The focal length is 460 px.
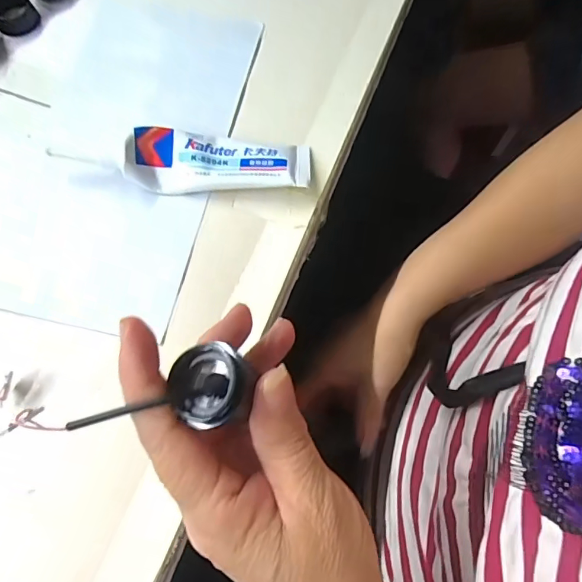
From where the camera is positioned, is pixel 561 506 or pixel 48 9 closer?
pixel 561 506

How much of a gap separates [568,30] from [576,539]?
677 millimetres

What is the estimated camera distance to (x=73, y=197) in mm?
287

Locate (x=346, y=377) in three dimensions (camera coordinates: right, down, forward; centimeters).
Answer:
(4.0, 6.3, 32.9)

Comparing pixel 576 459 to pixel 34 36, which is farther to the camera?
pixel 34 36

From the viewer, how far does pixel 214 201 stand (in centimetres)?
27.8

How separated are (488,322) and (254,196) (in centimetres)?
19.6

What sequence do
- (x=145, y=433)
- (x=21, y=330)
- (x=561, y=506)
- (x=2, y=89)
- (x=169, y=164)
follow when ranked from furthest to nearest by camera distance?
(x=2, y=89) → (x=169, y=164) → (x=21, y=330) → (x=561, y=506) → (x=145, y=433)

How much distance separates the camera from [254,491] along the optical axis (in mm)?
155

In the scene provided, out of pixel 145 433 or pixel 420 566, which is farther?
pixel 420 566

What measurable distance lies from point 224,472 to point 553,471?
0.140 meters

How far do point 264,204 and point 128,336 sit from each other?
0.148 metres

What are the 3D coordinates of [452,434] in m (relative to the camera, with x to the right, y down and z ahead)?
(0.099, 0.089, 0.276)

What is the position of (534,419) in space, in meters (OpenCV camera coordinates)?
(0.110, 0.058, 0.203)

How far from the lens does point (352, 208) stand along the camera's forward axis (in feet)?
2.169

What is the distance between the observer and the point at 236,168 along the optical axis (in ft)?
0.892

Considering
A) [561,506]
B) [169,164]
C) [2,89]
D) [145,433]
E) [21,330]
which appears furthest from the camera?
[2,89]

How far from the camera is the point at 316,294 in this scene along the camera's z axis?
734 mm

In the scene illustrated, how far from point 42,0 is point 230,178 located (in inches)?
8.05

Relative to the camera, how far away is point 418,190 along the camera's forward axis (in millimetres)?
652

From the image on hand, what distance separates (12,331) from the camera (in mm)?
243

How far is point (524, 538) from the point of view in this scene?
0.182 meters
